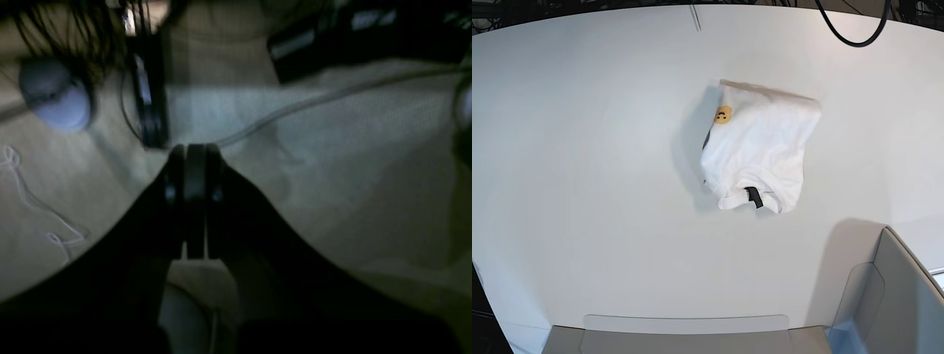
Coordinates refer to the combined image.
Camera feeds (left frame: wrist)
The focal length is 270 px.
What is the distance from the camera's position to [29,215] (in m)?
0.271

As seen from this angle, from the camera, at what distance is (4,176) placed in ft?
0.828

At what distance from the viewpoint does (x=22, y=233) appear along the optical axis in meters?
0.288

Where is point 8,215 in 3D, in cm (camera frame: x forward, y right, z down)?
(27.6, -24.9, 4.2)

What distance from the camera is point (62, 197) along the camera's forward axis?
258 millimetres

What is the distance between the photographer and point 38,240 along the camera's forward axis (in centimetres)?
29.1

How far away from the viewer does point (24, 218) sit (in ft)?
0.907

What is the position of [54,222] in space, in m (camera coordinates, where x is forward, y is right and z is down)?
(0.275, -0.194, 0.049)

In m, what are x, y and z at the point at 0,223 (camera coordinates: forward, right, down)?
(0.283, -0.263, 0.052)

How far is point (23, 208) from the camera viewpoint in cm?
26.9

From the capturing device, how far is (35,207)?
26.6 cm

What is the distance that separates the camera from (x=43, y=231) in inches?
11.15
